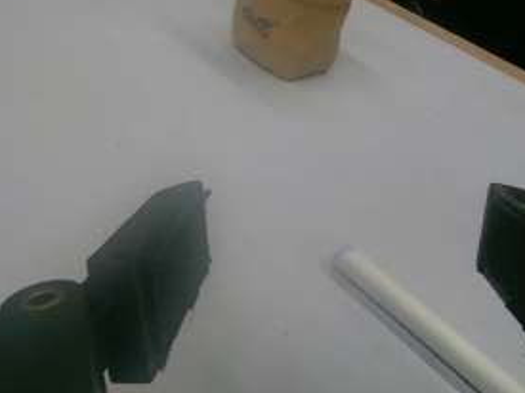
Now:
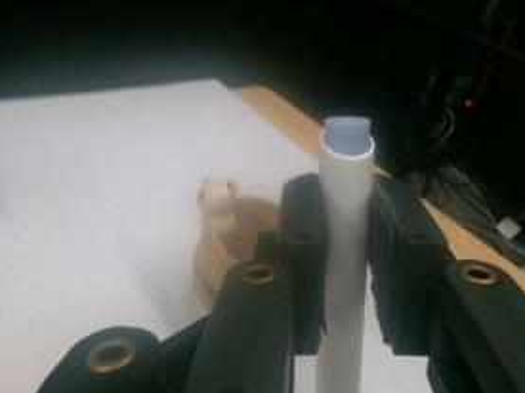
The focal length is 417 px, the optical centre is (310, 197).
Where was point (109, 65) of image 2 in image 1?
out of view
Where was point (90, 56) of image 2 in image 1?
out of view
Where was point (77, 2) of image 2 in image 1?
out of view
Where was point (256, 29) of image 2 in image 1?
out of view
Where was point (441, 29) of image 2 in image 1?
out of view
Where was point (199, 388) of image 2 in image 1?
on the gripper
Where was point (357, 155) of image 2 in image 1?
moved
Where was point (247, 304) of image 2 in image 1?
on the gripper
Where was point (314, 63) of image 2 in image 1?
out of view
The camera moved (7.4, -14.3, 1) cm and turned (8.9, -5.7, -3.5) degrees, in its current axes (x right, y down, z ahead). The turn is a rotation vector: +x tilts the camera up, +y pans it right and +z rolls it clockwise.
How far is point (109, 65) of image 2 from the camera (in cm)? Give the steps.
Match in image 1: out of view, so can't triangulate
Depth by eye ≈ 120.0 cm
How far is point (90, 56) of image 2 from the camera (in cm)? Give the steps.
Match in image 1: out of view, so can't triangulate
Depth by eye ≈ 114.8 cm
